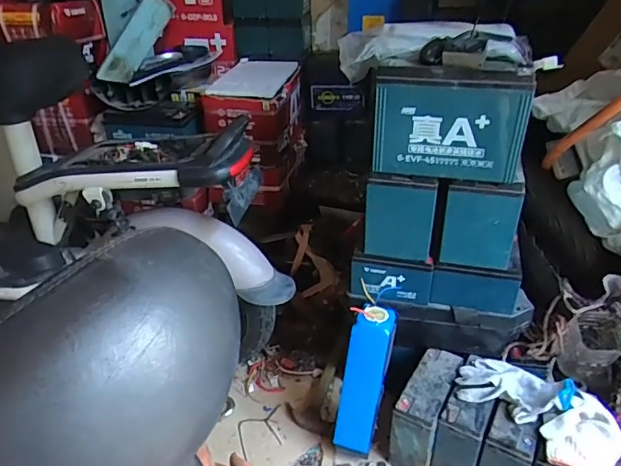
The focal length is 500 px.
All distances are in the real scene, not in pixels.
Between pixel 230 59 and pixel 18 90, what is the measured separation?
66.2cm

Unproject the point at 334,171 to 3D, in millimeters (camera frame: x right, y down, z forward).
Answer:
(73, -185, 1502)

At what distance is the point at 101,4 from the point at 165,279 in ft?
4.276

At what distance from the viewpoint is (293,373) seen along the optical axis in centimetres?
115.7

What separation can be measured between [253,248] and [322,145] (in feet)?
1.904

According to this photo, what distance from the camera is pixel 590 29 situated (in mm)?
1083

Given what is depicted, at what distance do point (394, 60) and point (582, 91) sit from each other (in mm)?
391

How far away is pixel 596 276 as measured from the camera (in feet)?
3.014

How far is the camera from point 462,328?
0.936 m

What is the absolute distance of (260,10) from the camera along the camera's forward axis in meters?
1.344

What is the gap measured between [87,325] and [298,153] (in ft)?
4.166

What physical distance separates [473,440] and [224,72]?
1073mm

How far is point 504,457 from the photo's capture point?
821mm

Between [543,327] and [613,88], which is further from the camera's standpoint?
[543,327]

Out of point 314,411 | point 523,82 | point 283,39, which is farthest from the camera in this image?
point 283,39

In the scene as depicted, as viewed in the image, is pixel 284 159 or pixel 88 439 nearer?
pixel 88 439

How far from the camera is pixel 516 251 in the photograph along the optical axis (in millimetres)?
863

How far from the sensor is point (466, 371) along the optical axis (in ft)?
3.042

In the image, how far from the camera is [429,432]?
2.823ft

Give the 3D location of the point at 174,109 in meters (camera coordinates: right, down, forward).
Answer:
(-0.341, -0.312, 1.251)

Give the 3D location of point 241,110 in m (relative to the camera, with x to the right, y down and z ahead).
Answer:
(-0.165, -0.293, 1.192)

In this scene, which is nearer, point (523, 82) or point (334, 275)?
point (523, 82)

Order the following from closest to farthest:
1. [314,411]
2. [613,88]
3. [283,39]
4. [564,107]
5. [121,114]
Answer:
[613,88] → [564,107] → [314,411] → [121,114] → [283,39]
